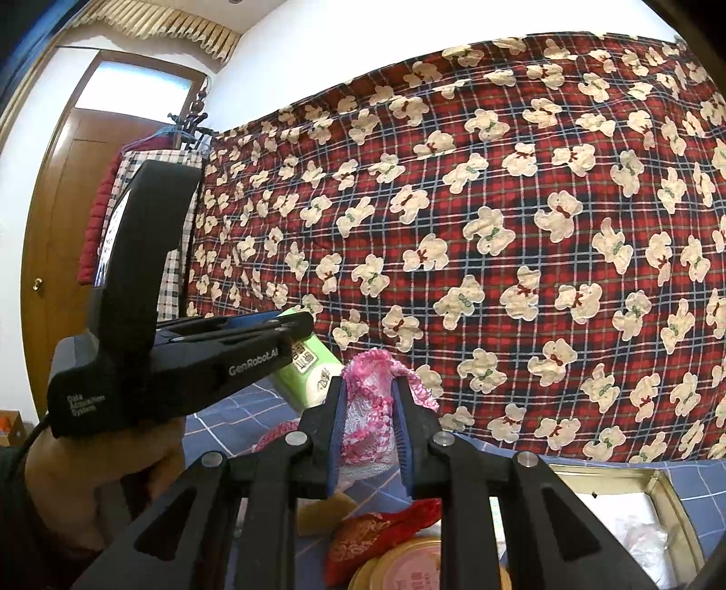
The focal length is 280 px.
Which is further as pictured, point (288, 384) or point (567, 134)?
point (567, 134)

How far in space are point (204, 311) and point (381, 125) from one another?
31.06 inches

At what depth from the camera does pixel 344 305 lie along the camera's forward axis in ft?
1.65

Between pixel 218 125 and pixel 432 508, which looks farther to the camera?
pixel 218 125

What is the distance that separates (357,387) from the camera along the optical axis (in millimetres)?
125

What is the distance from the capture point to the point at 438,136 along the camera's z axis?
40.9cm

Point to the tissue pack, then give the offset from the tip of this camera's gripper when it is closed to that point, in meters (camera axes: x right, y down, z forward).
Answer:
(308,368), offset (-0.041, 0.002, 0.060)

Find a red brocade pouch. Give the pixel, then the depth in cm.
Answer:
(368, 540), 16.1 cm

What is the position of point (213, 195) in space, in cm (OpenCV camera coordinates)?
(-54.1, -41.4, 81.6)

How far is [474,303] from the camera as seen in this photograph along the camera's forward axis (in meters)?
0.38

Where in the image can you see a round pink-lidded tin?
(404,567)

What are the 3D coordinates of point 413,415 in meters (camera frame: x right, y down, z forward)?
(0.016, 0.036, 0.091)

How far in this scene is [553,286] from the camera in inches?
12.65

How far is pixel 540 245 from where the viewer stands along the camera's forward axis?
0.32m

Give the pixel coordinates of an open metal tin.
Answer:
(672, 508)

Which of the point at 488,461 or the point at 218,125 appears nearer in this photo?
the point at 488,461

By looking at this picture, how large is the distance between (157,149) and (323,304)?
3.267 ft

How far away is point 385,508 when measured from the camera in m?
0.25

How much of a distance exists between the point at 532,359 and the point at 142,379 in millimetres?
421

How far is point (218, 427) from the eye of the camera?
14.87 inches

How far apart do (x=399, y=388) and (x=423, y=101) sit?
0.51 m
